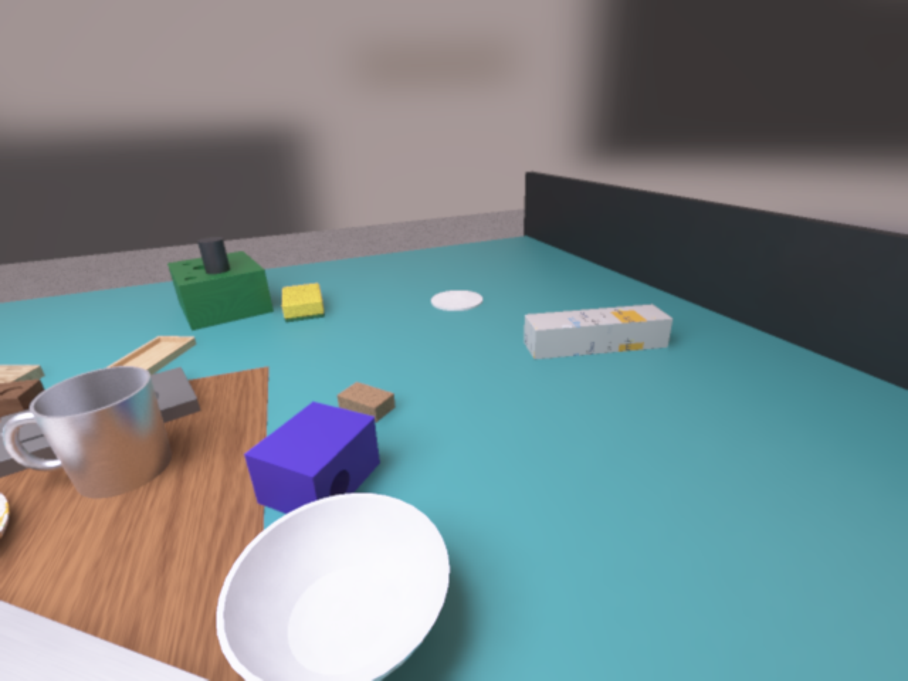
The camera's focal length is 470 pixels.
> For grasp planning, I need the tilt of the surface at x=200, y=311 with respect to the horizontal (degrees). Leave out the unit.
90
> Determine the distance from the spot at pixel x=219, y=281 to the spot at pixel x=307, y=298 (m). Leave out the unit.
0.130
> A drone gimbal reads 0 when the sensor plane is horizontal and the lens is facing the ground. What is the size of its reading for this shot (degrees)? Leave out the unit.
65
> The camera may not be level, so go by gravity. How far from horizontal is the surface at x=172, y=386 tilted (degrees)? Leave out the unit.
0
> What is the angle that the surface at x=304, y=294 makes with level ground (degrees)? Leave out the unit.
0
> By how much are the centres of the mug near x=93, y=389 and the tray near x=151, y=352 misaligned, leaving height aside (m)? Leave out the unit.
0.244
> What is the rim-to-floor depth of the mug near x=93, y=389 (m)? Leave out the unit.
0.079
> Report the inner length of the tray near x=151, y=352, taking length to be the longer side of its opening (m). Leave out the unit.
0.097
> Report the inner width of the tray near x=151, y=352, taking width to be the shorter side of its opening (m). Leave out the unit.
0.049
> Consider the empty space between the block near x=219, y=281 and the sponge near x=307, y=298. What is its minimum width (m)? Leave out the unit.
0.018
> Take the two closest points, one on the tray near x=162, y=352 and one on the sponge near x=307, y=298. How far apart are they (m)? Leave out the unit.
0.126
